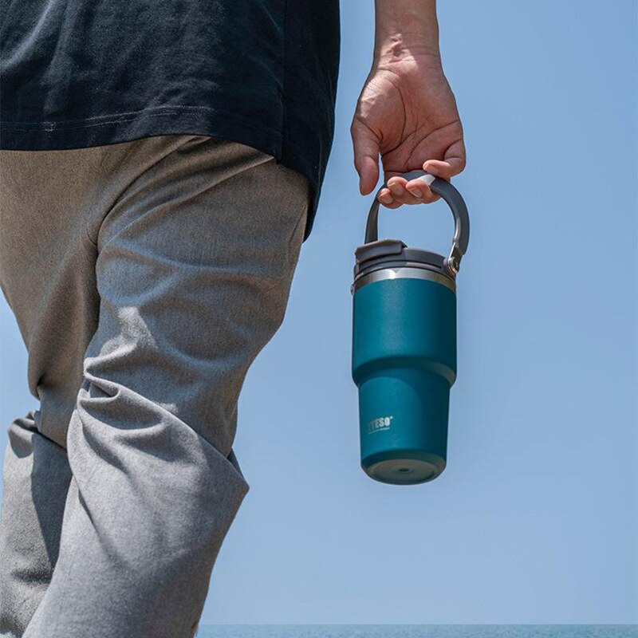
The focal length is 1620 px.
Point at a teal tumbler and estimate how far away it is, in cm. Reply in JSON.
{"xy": [406, 348], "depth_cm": 133.1}
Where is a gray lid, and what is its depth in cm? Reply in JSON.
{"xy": [415, 255], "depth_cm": 138.9}
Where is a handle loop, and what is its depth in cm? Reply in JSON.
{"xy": [454, 207], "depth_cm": 146.5}
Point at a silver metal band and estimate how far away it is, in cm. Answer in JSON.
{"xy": [404, 276], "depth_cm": 137.2}
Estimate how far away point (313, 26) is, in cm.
126.6
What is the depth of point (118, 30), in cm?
120.6
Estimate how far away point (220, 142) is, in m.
1.174
